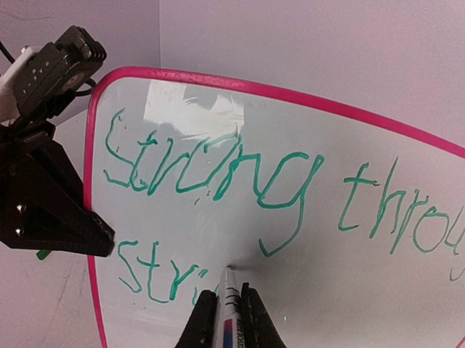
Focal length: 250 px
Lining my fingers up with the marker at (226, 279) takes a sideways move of 3 mm to the left.
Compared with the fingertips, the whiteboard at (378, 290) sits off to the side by 95 mm to the right.
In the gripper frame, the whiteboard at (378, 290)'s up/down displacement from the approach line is 38 mm down.
